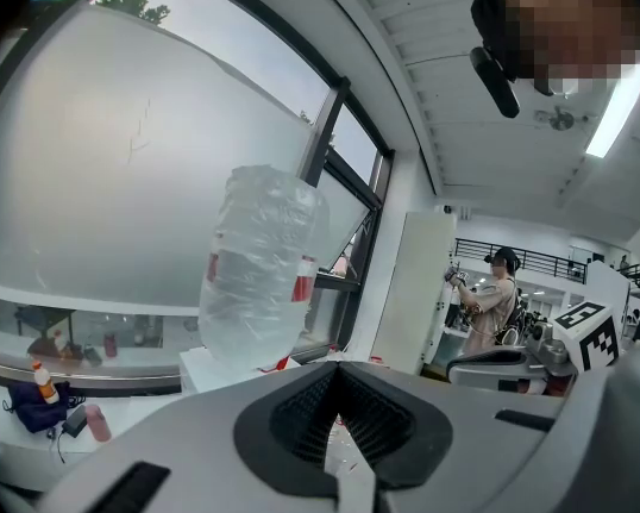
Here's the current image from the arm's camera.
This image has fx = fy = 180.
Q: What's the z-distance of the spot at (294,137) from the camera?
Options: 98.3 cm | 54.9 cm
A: 98.3 cm
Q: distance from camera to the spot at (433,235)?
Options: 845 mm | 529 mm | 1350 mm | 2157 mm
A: 1350 mm
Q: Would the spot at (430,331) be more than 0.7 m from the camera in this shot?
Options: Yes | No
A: Yes
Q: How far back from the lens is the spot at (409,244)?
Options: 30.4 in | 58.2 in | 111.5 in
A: 58.2 in
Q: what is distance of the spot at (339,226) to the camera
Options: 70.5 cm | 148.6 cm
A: 148.6 cm
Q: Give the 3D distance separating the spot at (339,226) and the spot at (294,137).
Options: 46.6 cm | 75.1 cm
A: 75.1 cm
